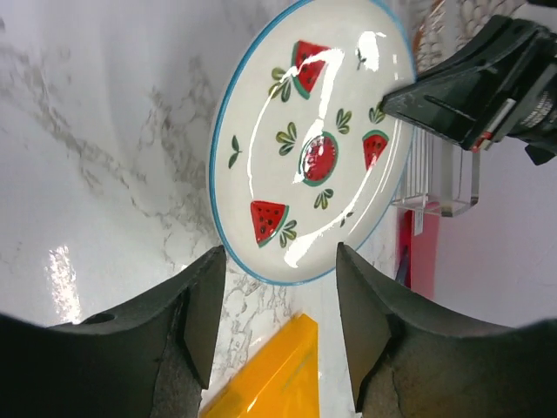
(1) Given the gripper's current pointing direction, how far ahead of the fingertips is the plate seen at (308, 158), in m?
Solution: 0.103 m
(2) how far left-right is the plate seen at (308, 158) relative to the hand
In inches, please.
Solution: Right: 0.8 in
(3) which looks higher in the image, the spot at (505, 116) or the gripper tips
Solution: The spot at (505, 116)
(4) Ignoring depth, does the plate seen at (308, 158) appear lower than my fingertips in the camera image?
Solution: No
